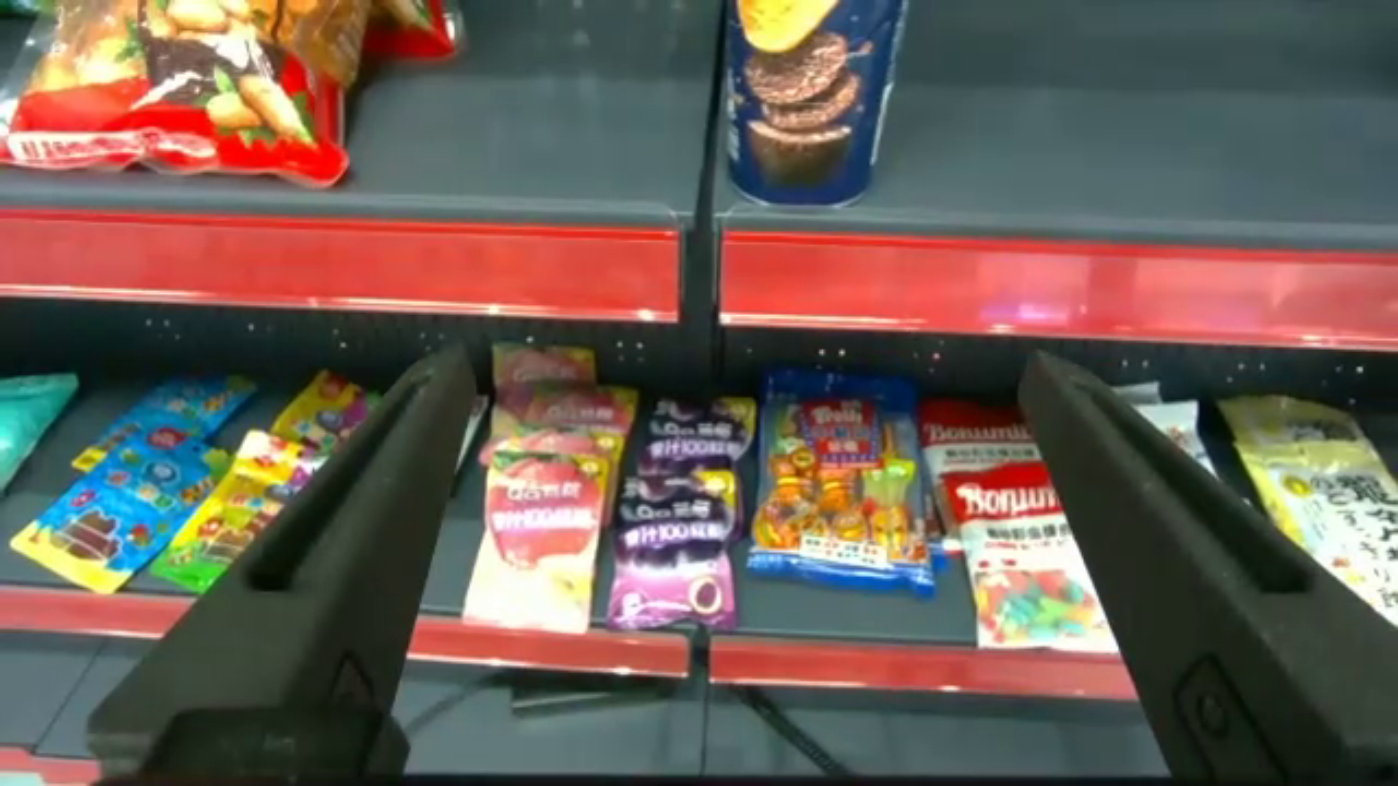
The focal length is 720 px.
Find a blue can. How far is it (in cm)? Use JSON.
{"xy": [813, 46], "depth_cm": 26.2}
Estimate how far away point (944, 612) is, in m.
0.618
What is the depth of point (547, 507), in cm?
65.8
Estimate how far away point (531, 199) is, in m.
0.316
